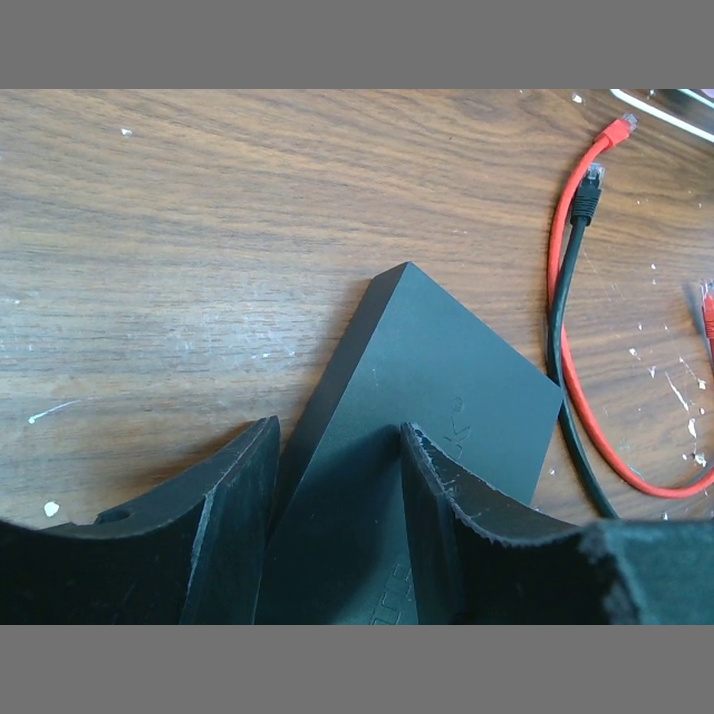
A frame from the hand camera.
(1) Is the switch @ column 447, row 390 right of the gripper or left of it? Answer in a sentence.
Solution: To line up with the switch @ column 447, row 390, the gripper must shift right.
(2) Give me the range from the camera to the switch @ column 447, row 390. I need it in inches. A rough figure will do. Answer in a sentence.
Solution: The switch @ column 447, row 390 has a depth from the camera of 6 in.
